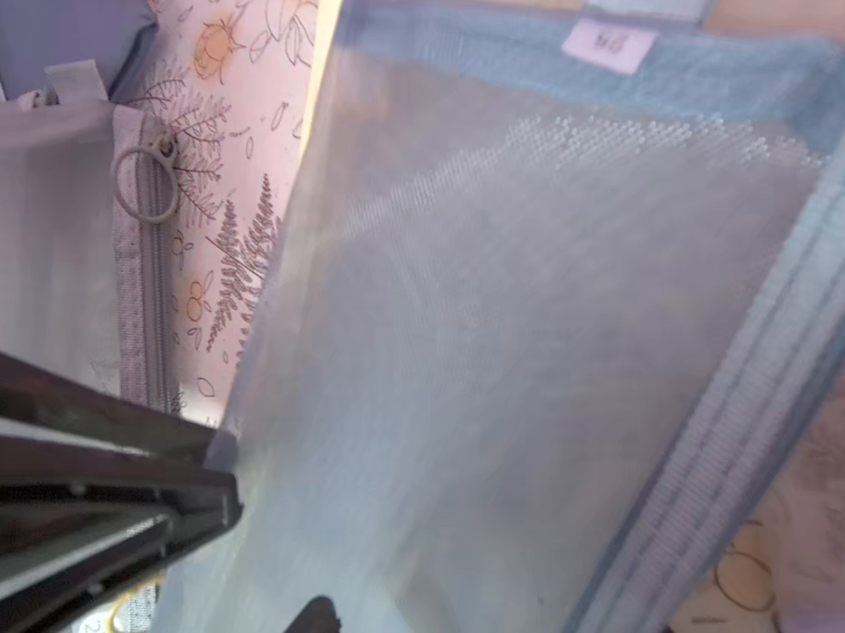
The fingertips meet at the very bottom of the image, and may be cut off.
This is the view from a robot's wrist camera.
Prompt: In which lateral direction, left or right, does the grey pouch @ x=56, y=5 sit relative to the gripper? Use a full sentence.
Response: Relative to the gripper, the grey pouch @ x=56, y=5 is on the left.

Prompt: Along the tool's pointing axis, how far past the tip is the grey pouch @ x=56, y=5? Use a full sentence.
Response: Depth-wise, along the approach, the grey pouch @ x=56, y=5 lies in front of the fingers by 0.186 m.

